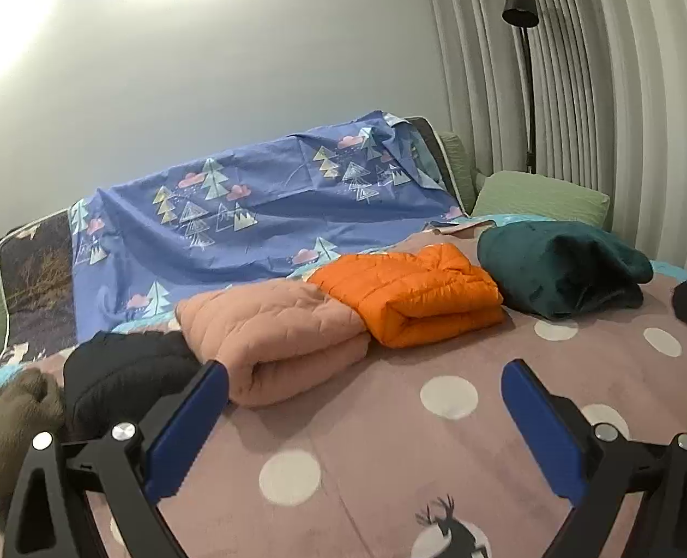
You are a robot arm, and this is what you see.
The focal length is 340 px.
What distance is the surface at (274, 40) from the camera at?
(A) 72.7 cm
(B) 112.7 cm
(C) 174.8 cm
B
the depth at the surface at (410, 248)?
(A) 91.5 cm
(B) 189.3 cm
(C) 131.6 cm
A
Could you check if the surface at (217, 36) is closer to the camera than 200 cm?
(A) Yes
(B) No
A
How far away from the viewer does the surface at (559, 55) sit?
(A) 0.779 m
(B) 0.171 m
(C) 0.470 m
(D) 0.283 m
A
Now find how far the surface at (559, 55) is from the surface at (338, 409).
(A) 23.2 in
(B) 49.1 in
B
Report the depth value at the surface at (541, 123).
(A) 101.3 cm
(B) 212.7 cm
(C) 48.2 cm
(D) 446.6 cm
A
